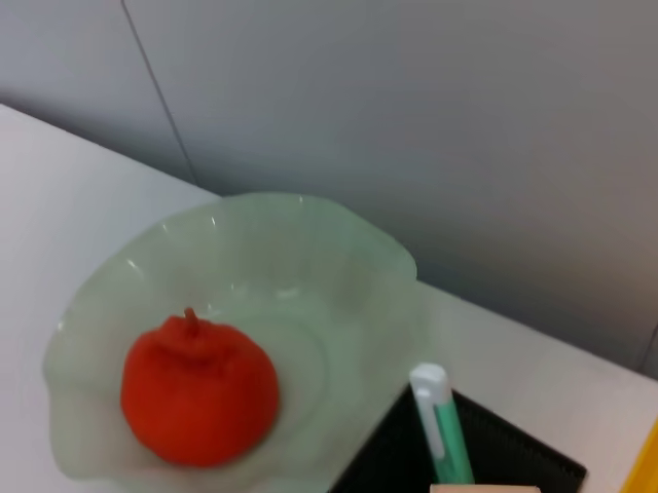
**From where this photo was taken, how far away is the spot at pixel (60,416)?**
about 328 mm

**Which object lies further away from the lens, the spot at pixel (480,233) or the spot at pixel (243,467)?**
the spot at pixel (480,233)

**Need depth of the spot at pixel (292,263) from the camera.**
about 420 mm

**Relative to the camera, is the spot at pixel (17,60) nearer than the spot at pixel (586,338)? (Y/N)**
N

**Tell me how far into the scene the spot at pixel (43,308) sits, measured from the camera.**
about 455 mm

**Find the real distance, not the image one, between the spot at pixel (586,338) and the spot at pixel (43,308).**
about 388 mm

